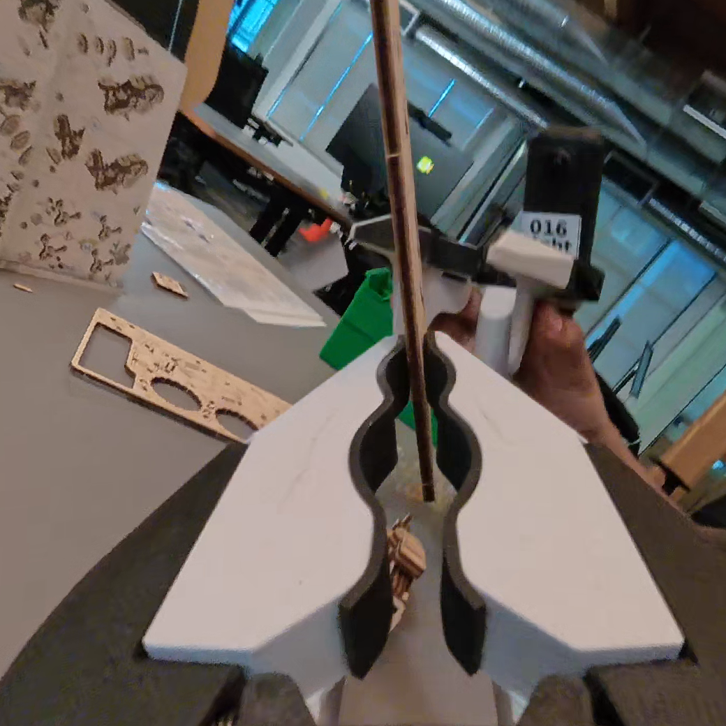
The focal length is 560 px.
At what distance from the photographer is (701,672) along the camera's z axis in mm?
57

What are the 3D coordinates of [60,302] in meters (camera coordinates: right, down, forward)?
(-0.177, -0.034, 0.363)

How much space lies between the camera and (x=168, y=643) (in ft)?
0.22

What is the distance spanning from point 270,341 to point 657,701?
51.3 cm

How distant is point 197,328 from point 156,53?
18.8cm

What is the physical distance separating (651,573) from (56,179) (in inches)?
15.26

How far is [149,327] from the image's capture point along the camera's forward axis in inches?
16.23

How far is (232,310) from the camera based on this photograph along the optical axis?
1.825ft

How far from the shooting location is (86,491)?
0.24m

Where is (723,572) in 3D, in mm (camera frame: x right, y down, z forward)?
(47, 28, 67)

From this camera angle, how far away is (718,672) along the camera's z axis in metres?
0.06

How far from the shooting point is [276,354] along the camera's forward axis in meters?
0.53

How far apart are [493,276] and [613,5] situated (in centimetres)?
515.4

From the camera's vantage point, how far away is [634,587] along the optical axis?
0.07m

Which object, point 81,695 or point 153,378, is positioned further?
point 153,378

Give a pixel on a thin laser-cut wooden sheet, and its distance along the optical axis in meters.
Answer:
[393, 83], 0.096 meters
